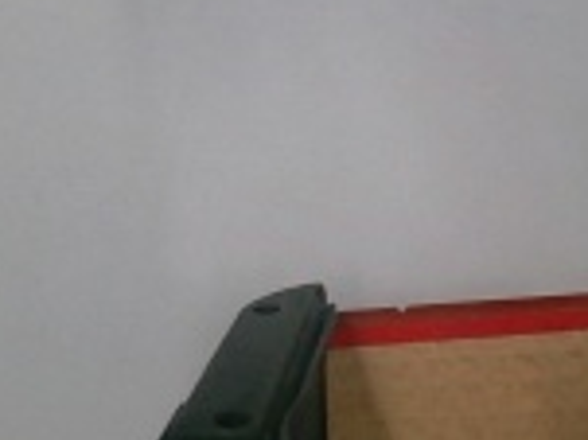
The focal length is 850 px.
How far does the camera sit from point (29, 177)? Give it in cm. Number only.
12.6
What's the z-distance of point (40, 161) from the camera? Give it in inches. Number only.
5.0
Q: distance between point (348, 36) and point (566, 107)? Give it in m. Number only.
0.033
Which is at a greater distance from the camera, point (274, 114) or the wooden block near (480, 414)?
point (274, 114)
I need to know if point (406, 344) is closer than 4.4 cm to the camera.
no
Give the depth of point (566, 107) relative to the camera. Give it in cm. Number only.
11.7
